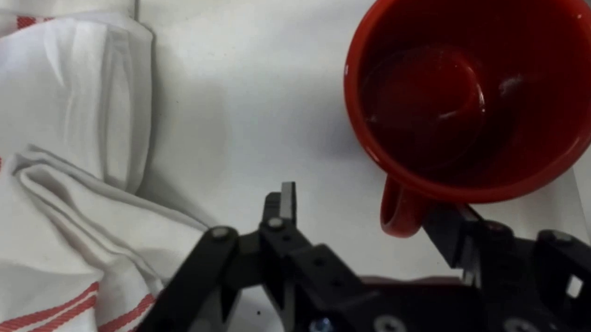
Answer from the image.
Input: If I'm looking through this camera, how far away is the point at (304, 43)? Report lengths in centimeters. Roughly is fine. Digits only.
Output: 21
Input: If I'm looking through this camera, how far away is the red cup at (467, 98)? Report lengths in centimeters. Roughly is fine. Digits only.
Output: 17
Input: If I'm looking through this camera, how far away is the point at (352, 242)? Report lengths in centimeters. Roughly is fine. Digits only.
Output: 21
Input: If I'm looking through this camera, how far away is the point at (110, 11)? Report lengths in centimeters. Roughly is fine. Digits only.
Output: 22
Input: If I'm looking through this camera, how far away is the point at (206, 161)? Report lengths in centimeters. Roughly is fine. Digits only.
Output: 22
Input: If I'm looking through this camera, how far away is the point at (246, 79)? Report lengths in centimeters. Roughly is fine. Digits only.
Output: 22
